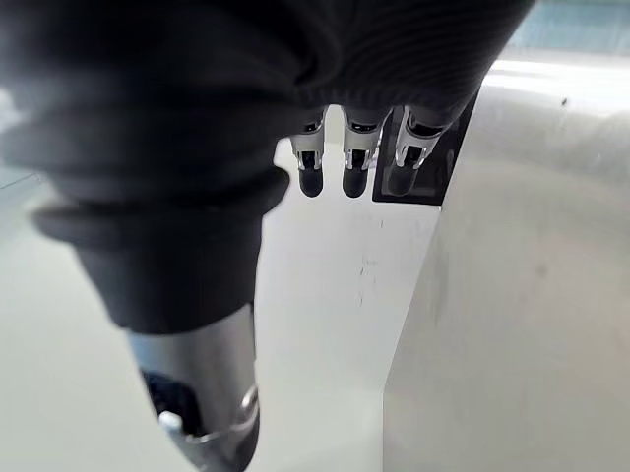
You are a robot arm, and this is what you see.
Please tell me whether the spot at pixel (200,277) or the spot at pixel (331,268) is farther from the camera.
A) the spot at pixel (331,268)
B) the spot at pixel (200,277)
Answer:
A
Along the viewing direction, how far away is the spot at pixel (326,18)?
A) 11mm
B) 51mm
C) 110mm
D) 24mm
Answer:
B
Please tell me the depth of the spot at pixel (492,353) as seen from the camera.
A) 295mm
B) 141mm
C) 67mm
D) 32mm
Answer:
A
how far away is the spot at pixel (376,136) from the camera in this shot
A) 284mm
B) 91mm
C) 161mm
Answer:
C
